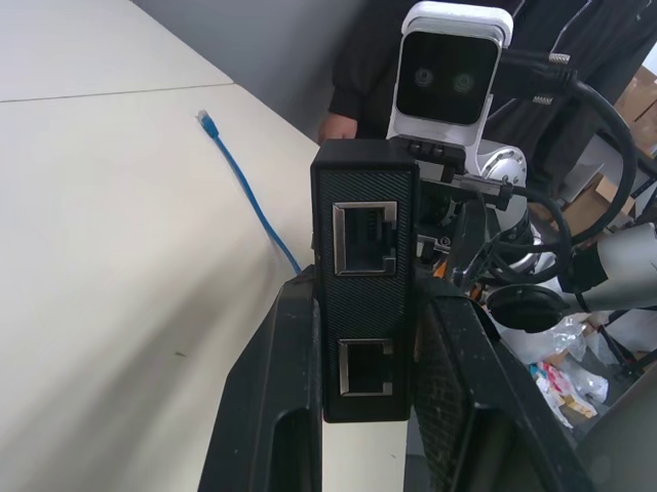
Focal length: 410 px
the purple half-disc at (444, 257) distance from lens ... not visible
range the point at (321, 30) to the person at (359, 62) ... 0.10m
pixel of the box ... (363, 277)
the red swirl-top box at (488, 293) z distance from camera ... not found
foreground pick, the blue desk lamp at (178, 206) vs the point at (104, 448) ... not in view
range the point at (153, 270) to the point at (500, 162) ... 0.24m
